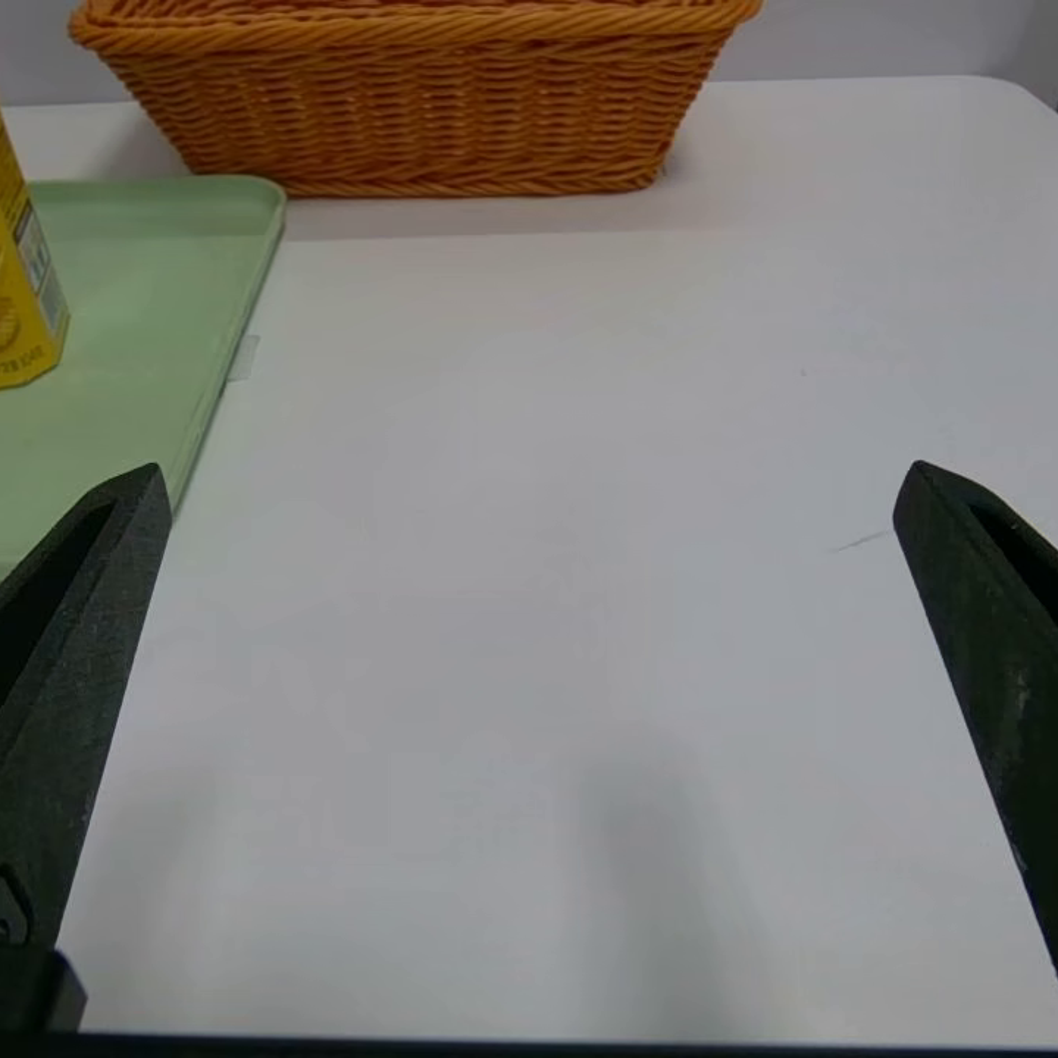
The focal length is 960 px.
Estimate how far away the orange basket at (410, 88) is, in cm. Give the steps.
Real span ≈ 24.5 cm
Edge pixels: (135, 99), (694, 99)
Span in the image = 694 - 135 = 559 px
Distance = focal length × real span / span in the image = 960 × 24.5 / 559 = 42.1 cm
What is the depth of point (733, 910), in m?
0.190
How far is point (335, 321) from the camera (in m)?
0.373
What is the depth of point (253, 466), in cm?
30.7
